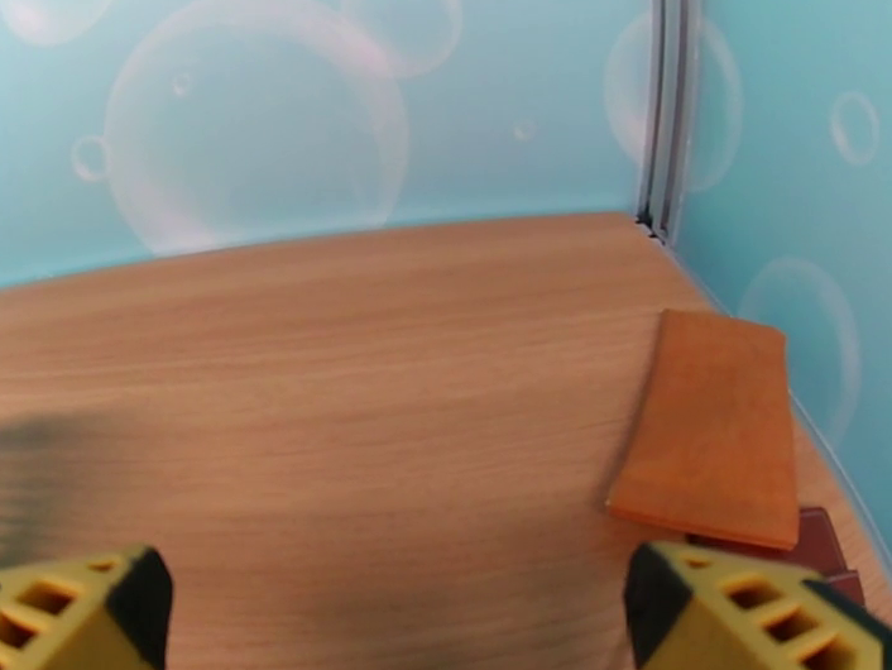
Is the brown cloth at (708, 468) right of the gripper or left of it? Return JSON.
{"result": "right"}
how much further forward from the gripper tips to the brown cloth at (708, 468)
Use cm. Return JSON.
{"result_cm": 8.2}
